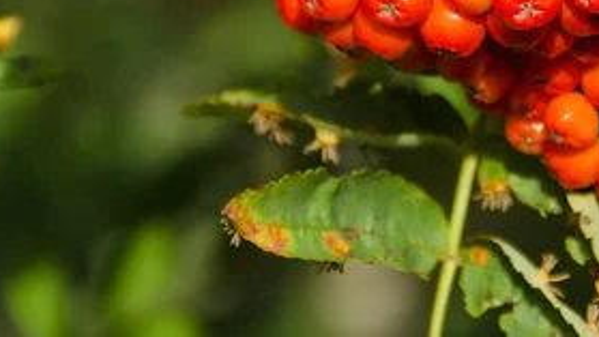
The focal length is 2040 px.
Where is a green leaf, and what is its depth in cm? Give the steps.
Position in the image: (342, 114)
Opposite edges: (187, 106), (460, 125)
Span in the image = √((460 - 187)² + (125 - 106)²) = 274 px
Physical span ≈ 4.1 cm
Depth = focal length × physical span / span in the image = 2040 × 4.1 / 274 = 30.5 cm
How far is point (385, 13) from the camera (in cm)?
26.7
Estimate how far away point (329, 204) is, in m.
0.290
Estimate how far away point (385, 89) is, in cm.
31.6
